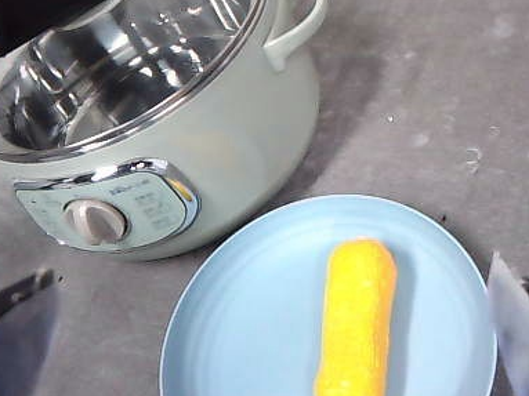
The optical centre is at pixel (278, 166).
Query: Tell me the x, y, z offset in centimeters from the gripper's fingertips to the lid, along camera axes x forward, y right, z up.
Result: 39.7, -15.2, 10.4
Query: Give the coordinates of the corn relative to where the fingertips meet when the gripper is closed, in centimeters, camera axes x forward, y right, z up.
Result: 22.6, 4.7, -3.5
